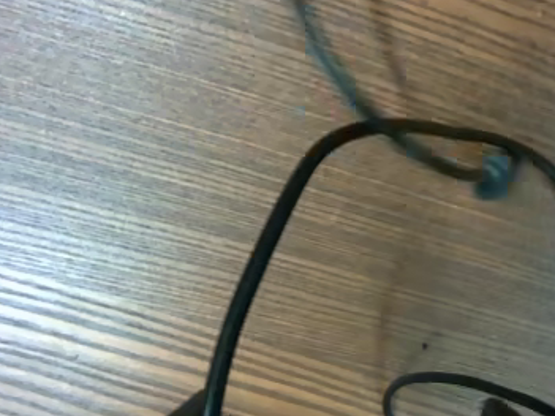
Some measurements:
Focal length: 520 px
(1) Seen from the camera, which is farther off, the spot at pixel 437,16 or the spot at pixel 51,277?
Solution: the spot at pixel 51,277
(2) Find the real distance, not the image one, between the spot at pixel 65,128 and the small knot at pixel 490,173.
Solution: roughly 13.9 centimetres
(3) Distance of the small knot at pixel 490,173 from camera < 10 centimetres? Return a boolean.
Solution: false
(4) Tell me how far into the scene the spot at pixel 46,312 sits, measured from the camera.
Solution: roughly 19.8 centimetres
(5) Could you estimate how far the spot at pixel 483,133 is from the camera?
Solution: roughly 16.1 centimetres
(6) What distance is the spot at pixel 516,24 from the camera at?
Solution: roughly 15.0 centimetres
